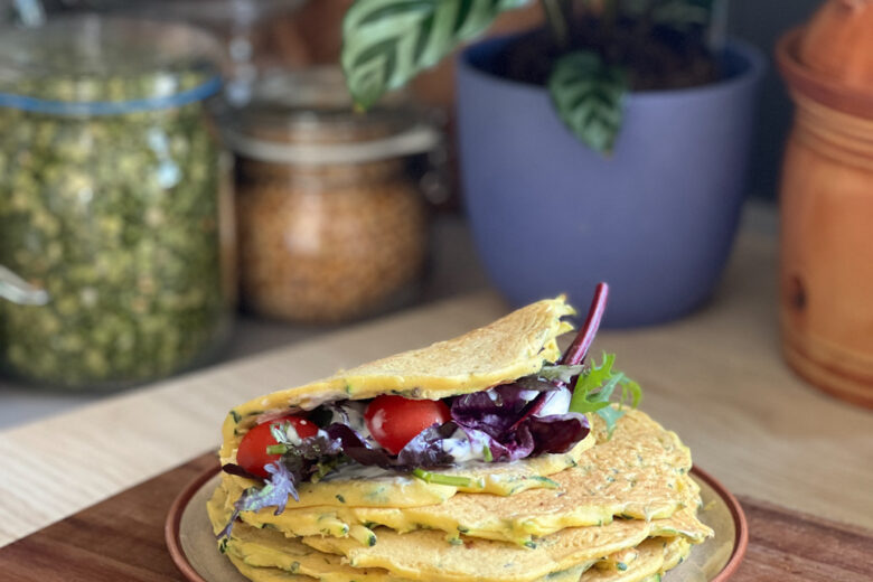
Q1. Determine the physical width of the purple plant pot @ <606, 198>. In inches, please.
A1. 5.3 inches

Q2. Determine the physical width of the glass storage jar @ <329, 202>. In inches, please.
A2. 3.8 inches

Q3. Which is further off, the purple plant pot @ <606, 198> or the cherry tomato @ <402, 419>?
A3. the purple plant pot

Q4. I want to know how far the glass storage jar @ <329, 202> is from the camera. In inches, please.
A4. 36.7 inches

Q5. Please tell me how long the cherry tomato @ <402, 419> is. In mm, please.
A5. 27 millimetres

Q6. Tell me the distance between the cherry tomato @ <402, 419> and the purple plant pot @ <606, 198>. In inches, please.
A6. 11.3 inches

